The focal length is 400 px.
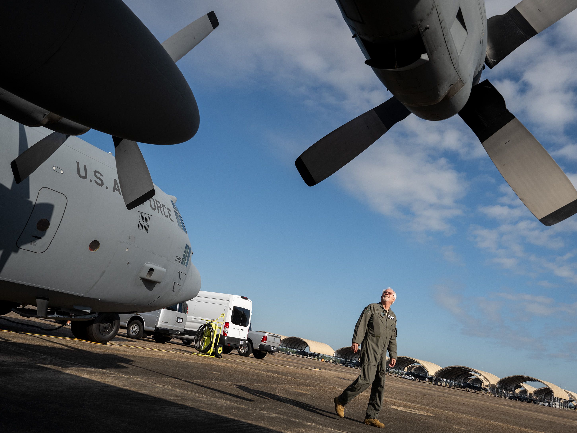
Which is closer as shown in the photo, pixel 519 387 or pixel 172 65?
pixel 172 65

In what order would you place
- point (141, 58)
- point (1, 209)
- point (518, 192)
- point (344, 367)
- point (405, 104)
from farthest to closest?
1. point (344, 367)
2. point (1, 209)
3. point (518, 192)
4. point (405, 104)
5. point (141, 58)

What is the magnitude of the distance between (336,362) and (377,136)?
77562mm

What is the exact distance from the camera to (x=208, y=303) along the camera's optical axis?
2003cm

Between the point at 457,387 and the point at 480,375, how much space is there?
15.3 meters

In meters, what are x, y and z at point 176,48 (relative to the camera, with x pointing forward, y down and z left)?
(5.54, -2.34, 1.55)

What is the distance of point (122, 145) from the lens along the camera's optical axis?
4.56 meters

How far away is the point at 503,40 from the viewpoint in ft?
14.8

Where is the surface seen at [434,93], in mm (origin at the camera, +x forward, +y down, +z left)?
(3316, -1027, -1213)

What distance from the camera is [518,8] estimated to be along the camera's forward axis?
453cm

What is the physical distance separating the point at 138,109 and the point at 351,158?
3.36 metres

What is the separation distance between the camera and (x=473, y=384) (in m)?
57.4

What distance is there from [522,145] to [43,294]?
874cm

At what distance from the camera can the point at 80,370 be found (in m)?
6.16

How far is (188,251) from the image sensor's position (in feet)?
40.3

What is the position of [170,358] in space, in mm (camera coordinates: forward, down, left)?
(10915, 3891, 3245)

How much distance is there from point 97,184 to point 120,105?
23.9 feet

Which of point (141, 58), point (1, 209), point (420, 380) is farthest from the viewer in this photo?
point (420, 380)

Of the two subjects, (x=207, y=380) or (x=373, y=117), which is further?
(x=207, y=380)

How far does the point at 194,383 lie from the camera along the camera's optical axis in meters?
6.68

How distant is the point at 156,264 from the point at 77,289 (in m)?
2.22

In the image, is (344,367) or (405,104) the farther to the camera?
(344,367)

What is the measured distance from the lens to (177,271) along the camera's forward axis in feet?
37.9
